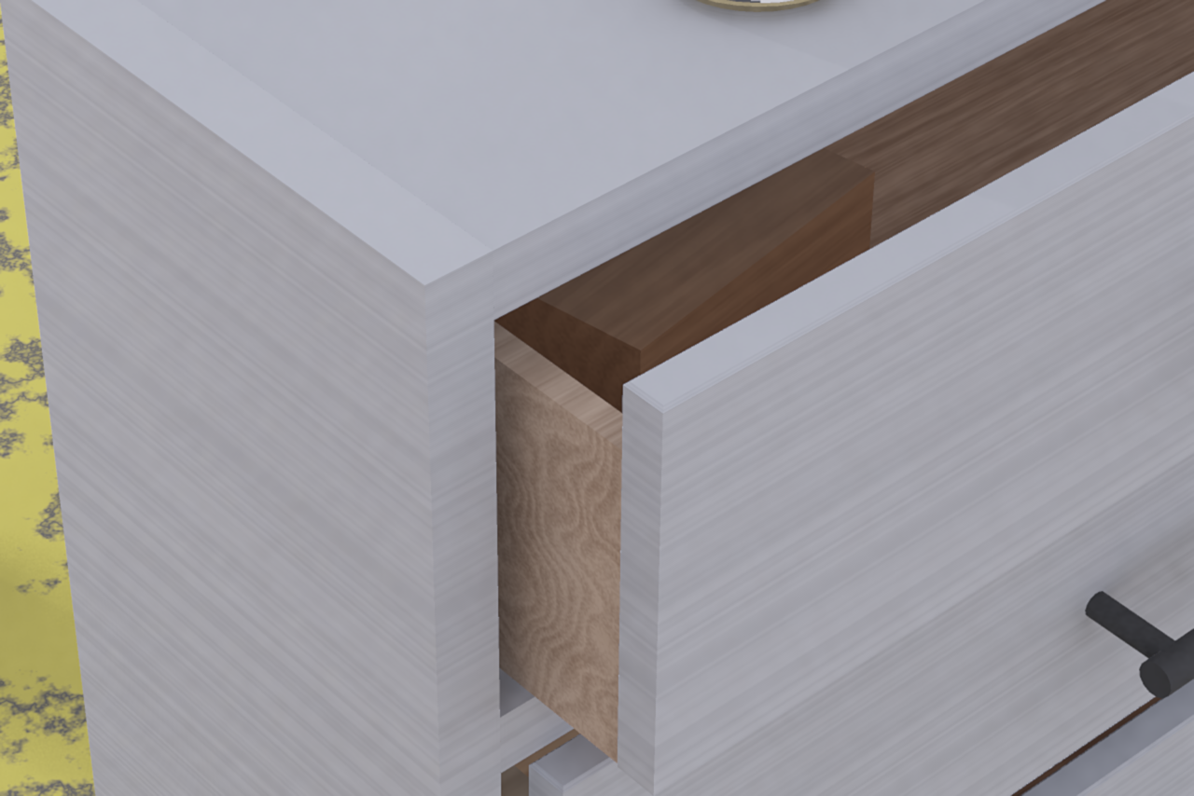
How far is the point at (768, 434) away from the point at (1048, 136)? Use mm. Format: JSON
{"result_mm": 264}
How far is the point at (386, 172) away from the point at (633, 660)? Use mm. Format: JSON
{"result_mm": 117}
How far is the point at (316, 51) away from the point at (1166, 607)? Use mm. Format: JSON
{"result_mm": 323}
